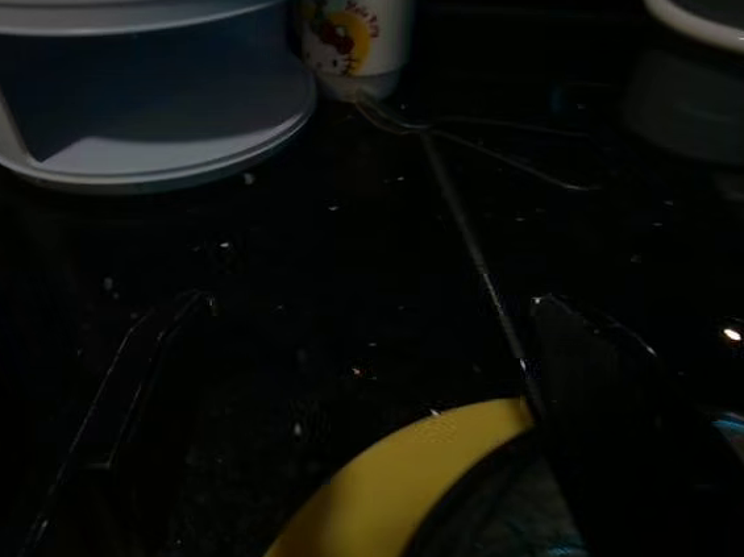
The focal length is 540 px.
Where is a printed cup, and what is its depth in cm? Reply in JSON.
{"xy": [360, 23], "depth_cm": 35.8}
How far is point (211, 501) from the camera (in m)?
0.177
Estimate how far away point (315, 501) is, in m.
0.161
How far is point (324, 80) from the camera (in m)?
0.389
